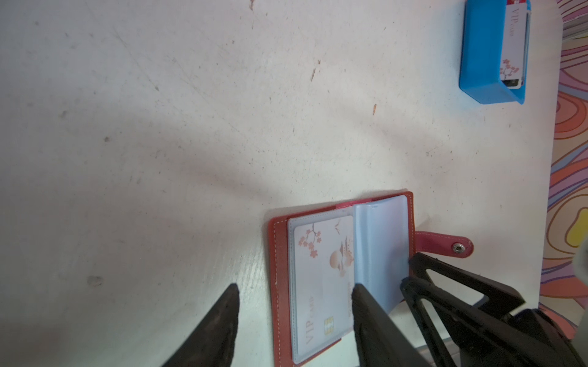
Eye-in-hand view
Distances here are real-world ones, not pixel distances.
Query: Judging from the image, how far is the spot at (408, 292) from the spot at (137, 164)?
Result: Somewhere around 199 millimetres.
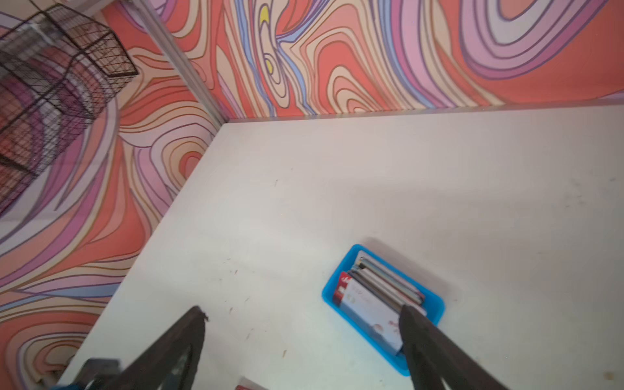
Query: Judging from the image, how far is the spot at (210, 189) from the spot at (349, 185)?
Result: Somewhere around 371 millimetres.
